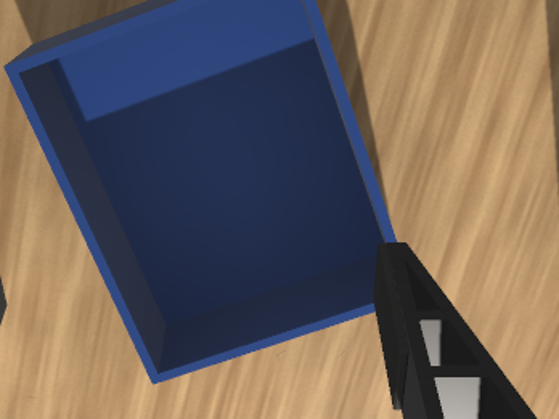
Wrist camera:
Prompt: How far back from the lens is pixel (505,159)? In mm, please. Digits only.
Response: 271

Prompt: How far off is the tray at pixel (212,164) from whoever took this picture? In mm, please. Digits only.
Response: 265

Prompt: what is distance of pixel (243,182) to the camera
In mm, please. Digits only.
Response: 267

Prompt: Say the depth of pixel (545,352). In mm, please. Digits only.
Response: 297

